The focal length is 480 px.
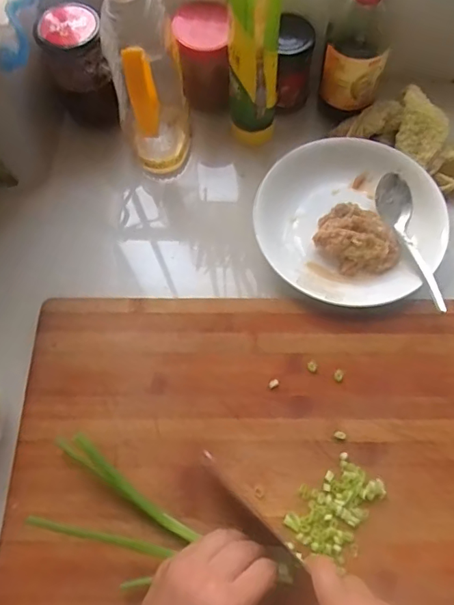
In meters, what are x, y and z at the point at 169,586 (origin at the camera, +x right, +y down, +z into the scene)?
(-0.039, 0.194, 0.333)

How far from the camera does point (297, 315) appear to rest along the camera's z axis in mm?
478

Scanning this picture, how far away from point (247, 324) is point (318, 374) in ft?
0.276

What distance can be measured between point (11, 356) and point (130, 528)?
1.044 ft

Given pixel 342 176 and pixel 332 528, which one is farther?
pixel 342 176

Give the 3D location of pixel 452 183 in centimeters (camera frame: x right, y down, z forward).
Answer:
(25.7, -13.5, 53.4)

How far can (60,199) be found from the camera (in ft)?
2.077

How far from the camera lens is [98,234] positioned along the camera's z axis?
72.4cm

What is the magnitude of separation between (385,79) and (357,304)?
0.366 meters

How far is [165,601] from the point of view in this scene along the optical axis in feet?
1.077

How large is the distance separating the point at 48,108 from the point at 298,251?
1.095 feet

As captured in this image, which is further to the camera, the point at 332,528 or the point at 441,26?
the point at 441,26

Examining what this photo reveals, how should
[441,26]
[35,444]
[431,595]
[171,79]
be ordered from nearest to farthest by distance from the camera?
1. [431,595]
2. [35,444]
3. [171,79]
4. [441,26]

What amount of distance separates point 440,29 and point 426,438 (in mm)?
494

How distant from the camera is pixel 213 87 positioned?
1.870 feet

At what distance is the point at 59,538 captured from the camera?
0.418 m

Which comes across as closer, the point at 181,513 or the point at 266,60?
the point at 181,513

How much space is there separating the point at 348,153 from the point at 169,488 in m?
0.401

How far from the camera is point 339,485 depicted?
41.5 cm

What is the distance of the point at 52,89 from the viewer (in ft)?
1.857

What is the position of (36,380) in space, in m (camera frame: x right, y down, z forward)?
(-0.179, 0.074, 0.469)

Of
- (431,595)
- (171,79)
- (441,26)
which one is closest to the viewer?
(431,595)

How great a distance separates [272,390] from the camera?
1.491 feet
